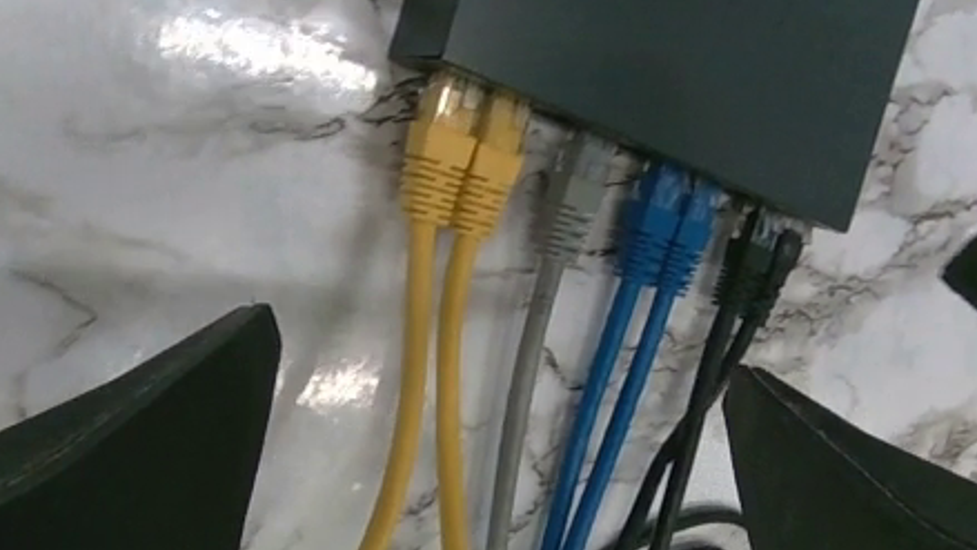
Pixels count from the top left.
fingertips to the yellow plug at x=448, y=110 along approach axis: 3 inches
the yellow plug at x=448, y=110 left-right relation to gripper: left
